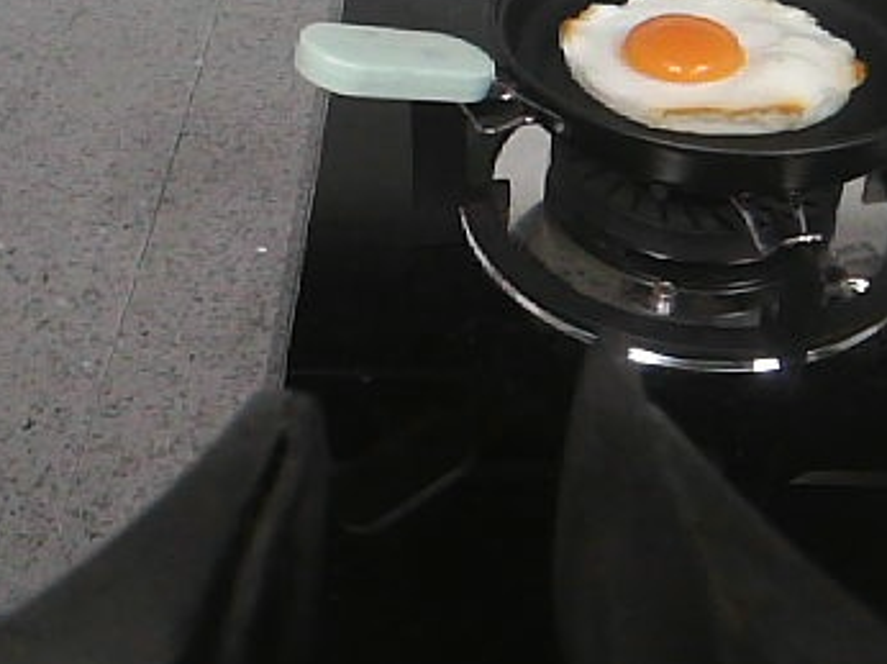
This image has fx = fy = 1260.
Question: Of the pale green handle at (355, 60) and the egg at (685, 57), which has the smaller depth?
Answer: Out of the pale green handle at (355, 60) and the egg at (685, 57), closest to the camera is the pale green handle.

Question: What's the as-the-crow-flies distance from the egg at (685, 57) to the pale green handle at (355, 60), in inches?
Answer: The distance of the egg at (685, 57) from the pale green handle at (355, 60) is about 5.1 inches.

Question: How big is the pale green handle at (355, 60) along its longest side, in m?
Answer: Based on the photo, the length of the pale green handle at (355, 60) is estimated at 0.061 metres.

